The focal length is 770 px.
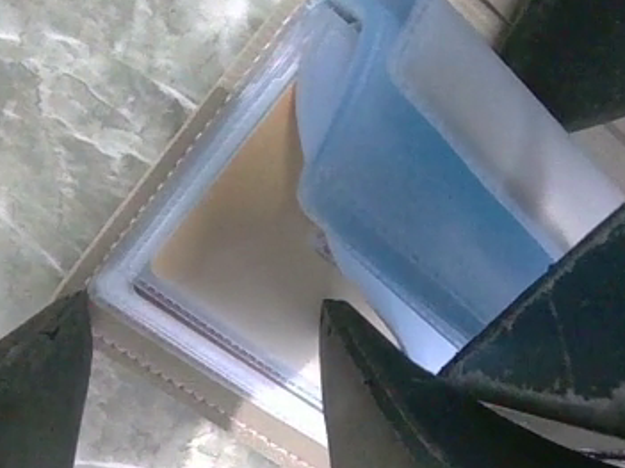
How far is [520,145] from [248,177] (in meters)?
0.052

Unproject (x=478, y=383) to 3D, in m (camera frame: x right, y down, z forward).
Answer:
(0.020, 0.019, 0.100)

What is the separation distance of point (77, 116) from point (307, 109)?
0.143ft

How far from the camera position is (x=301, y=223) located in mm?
160

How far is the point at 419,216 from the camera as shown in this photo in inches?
5.79

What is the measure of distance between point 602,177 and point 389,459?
0.097m

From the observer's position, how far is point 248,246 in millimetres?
160

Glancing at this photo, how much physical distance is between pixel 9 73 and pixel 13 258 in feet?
0.122

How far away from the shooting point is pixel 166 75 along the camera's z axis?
14.3 centimetres

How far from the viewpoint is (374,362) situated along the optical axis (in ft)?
0.354

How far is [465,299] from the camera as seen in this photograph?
0.155 m

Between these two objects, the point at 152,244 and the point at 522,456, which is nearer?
the point at 522,456

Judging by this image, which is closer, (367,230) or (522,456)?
(522,456)

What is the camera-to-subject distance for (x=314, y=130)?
5.74 inches

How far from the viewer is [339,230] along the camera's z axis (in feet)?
0.483

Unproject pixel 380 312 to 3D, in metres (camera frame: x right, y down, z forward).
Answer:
(0.014, 0.016, 0.164)

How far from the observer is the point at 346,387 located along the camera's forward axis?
111mm

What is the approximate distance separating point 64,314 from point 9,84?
44mm

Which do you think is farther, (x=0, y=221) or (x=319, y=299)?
(x=319, y=299)

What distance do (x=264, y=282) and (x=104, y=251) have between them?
3.4 centimetres

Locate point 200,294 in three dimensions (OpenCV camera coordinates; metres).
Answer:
(-0.024, 0.013, 0.161)

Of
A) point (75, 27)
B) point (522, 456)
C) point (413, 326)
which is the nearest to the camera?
point (522, 456)

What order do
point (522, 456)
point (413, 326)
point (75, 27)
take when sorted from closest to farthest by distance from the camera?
1. point (522, 456)
2. point (75, 27)
3. point (413, 326)
